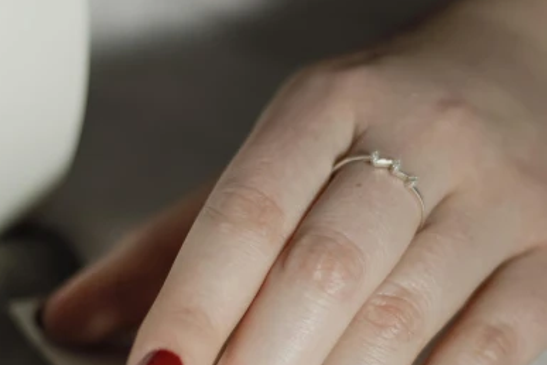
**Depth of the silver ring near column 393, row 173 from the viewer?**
The silver ring near column 393, row 173 is at a depth of 35.5 centimetres.

